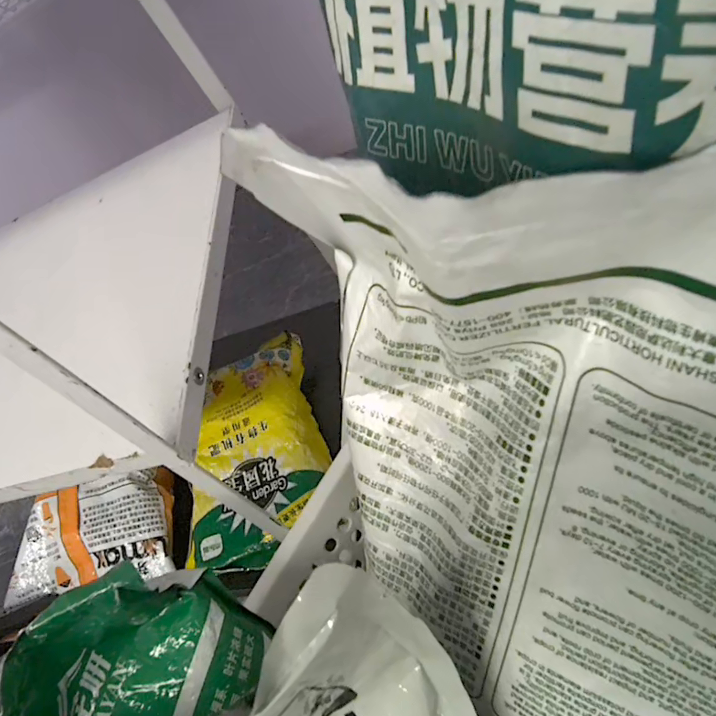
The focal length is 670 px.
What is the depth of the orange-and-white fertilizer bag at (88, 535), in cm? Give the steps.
Real span: about 10.6 cm
Edge pixels: (16, 553), (168, 516)
Apparent span = sqrt((168 - 16)^2 + (553 - 516)^2) = 156 px
Distance = focal length * real span / apparent span = 670 * 10.6 / 156 = 45.5 cm
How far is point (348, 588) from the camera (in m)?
0.18
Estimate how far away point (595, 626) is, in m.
0.19
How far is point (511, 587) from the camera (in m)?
0.20
